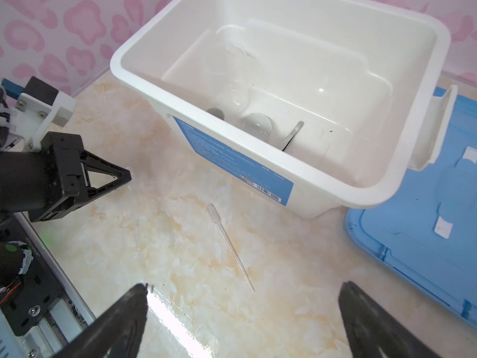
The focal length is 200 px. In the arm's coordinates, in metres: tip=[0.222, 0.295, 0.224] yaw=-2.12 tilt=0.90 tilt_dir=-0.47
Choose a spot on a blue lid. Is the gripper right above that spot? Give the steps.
Blue lid: pixel (454, 248)
Where the gripper would land: (254, 282)
Offset right in the image ≈ 0.283 m
Offset up in the image ≈ 0.041 m
Image right, in the arm's axes = (cos(yaw), sin(yaw)) = (cos(-2.12), sin(-2.12)) = (-0.522, -0.853)
Image up, in the arm's axes = (-sin(yaw), cos(yaw)) = (0.853, -0.522)
Move = offset right × image right + offset up × image up = 0.283 × (-0.522, -0.853) + 0.041 × (0.853, -0.522) = (-0.113, -0.263) m
Target = tip + move = (0.222, 0.295) + (-0.113, -0.263) = (0.109, 0.032) m
Distance to move = √((-0.113)² + (-0.263)²) = 0.286 m
Lined up (within 0.02 m)? 0.286 ≥ 0.02, so no
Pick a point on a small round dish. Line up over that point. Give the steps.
Small round dish: pixel (254, 124)
Where the gripper would land: (254, 282)
Offset right in the image ≈ 0.008 m
Offset up in the image ≈ 0.246 m
Image right, in the arm's axes = (cos(yaw), sin(yaw)) = (cos(-2.12), sin(-2.12)) = (-0.522, -0.853)
Image up, in the arm's axes = (-sin(yaw), cos(yaw)) = (0.853, -0.522)
Move = offset right × image right + offset up × image up = 0.008 × (-0.522, -0.853) + 0.246 × (0.853, -0.522) = (0.206, -0.135) m
Target = tip + move = (0.222, 0.295) + (0.206, -0.135) = (0.428, 0.160) m
Distance to move = √(0.206² + (-0.135)²) = 0.246 m
Already lined up (within 0.02 m)? 0.246 ≥ 0.02, so no
